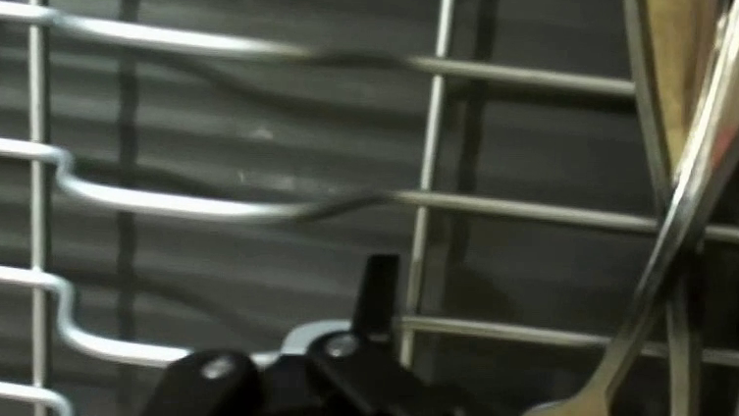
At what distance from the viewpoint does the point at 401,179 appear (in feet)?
0.623

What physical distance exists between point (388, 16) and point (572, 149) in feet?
0.190

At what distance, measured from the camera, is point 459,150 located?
0.608 ft

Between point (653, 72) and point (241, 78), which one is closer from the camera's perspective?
point (653, 72)

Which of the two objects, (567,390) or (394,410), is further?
(567,390)

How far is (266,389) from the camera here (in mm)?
116

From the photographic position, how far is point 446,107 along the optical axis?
7.23 inches

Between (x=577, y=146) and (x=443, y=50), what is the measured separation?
4.2 centimetres

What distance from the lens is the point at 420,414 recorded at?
9.3cm

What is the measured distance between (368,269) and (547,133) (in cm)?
6.4

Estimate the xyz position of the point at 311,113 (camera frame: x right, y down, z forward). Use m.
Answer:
(-0.015, -0.025, 0.189)

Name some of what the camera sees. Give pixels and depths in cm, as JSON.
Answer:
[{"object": "fork", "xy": [728, 125], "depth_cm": 15.4}]

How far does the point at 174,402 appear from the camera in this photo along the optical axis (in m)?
0.105

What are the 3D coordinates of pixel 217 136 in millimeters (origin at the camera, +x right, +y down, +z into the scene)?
(-40, -19, 194)

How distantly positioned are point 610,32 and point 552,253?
0.058 m

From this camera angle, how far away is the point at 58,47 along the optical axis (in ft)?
0.634

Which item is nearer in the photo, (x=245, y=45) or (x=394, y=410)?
(x=394, y=410)

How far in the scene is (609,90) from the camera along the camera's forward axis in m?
0.174
